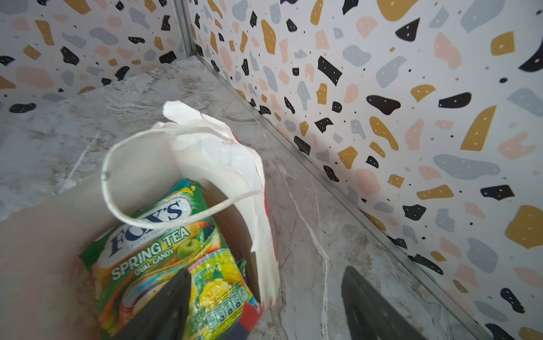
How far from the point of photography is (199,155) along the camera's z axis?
0.712 ft

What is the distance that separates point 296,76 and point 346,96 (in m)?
0.119

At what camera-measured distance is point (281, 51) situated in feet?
1.326

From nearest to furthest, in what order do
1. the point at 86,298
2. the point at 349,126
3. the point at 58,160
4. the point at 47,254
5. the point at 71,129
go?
the point at 47,254, the point at 86,298, the point at 349,126, the point at 58,160, the point at 71,129

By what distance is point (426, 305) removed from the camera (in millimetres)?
348

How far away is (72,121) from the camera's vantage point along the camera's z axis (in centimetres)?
46.3

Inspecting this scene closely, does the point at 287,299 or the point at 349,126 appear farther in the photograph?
the point at 349,126

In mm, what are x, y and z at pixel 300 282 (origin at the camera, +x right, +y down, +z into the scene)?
(59, 193, 343)

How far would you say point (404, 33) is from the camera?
9.58 inches

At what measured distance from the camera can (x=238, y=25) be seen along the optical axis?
1.505ft

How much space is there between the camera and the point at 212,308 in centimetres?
17.5

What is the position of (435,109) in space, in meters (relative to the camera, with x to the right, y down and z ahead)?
(0.228, -0.075, 0.258)

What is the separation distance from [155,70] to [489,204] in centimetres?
80.4

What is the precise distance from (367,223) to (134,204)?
1.439 ft

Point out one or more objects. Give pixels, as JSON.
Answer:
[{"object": "white cord handle", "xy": [106, 187]}]

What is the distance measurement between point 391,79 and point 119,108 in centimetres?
61.4

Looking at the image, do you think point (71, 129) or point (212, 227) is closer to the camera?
point (212, 227)

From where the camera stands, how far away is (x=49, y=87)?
1.693 feet
